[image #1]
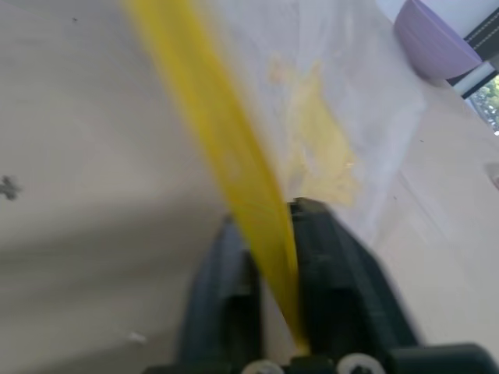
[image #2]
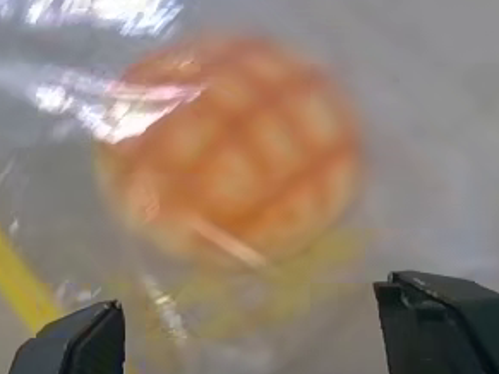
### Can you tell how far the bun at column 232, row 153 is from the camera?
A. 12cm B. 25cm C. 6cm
B. 25cm

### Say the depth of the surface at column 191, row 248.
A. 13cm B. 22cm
B. 22cm

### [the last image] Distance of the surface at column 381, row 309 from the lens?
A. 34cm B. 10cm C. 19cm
B. 10cm

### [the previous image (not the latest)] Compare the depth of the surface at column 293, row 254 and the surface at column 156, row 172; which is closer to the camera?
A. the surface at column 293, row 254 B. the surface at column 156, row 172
A. the surface at column 293, row 254

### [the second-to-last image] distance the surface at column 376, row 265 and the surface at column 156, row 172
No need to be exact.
7cm

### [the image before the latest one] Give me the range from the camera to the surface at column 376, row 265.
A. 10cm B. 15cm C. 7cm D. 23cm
C. 7cm

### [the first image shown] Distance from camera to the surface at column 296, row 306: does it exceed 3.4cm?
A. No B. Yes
B. Yes

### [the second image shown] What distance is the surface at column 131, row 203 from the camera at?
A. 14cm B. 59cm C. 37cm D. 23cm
D. 23cm

